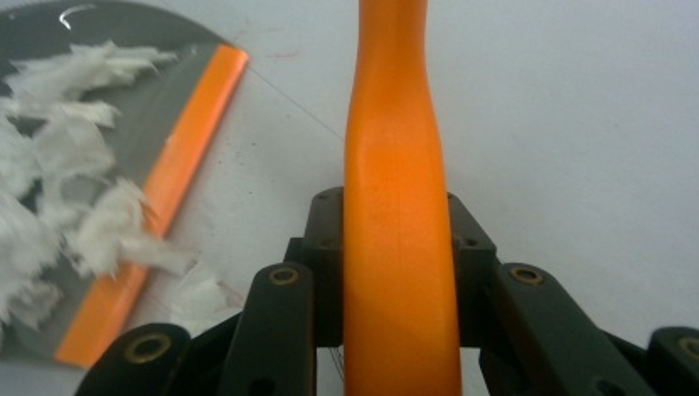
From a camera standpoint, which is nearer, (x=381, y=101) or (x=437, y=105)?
(x=381, y=101)

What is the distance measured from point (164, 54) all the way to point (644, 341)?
10.62 inches

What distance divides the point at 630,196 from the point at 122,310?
221mm

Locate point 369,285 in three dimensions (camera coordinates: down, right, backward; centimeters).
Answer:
(1.7, 0.4, -7.3)

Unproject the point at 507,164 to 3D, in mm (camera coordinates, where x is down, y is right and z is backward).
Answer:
(-15, 73, -168)

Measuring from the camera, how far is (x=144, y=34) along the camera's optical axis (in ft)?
0.724

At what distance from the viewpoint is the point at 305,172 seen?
18.1 cm

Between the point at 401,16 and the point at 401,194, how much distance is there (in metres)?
0.046

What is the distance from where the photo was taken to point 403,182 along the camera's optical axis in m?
0.081

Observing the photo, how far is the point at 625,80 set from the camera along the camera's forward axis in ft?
0.583

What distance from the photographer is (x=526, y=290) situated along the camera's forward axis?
0.218ft

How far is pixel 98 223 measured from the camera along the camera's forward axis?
161 millimetres

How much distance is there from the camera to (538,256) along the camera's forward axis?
14.9cm

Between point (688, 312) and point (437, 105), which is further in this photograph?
point (437, 105)

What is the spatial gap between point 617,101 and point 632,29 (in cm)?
4.9

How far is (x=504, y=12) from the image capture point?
0.672 feet

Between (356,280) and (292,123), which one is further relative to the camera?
(292,123)

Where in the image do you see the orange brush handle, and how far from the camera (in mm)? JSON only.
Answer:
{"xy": [398, 248], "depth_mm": 75}
